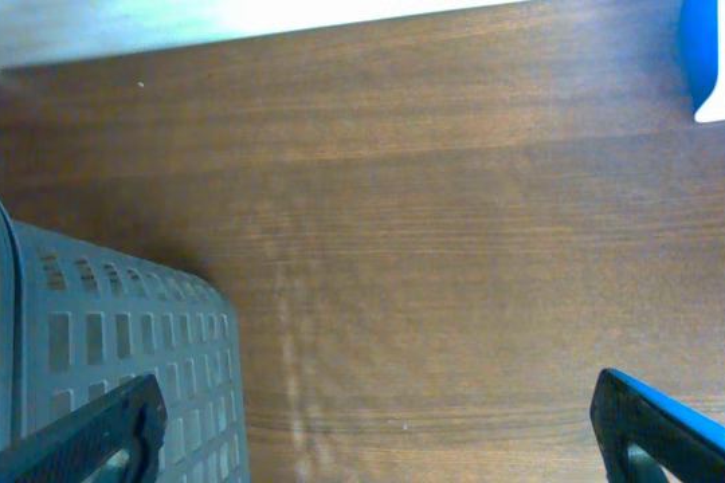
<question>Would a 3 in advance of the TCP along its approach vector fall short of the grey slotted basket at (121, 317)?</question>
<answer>Yes.</answer>
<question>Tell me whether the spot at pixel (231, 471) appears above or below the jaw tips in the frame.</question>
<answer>Below.</answer>
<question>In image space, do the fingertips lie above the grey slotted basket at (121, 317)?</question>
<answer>No.</answer>
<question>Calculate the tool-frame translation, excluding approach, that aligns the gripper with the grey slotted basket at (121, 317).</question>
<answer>6.0 in left and 3.1 in down.</answer>
